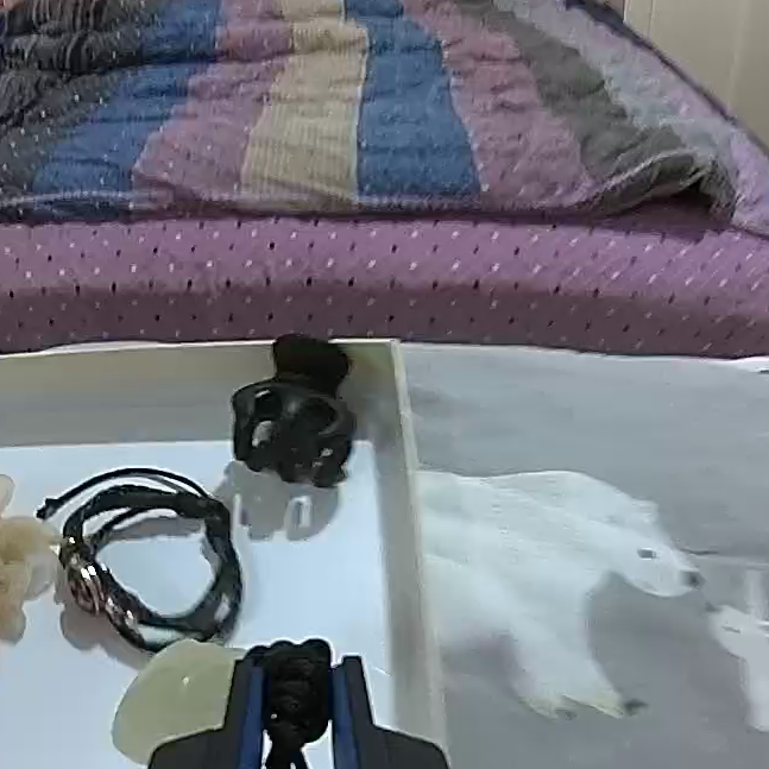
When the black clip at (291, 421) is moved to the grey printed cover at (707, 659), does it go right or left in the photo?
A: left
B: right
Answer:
B
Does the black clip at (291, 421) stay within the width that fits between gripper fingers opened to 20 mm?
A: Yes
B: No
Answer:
B
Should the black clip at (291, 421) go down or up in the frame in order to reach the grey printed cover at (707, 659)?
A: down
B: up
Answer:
A
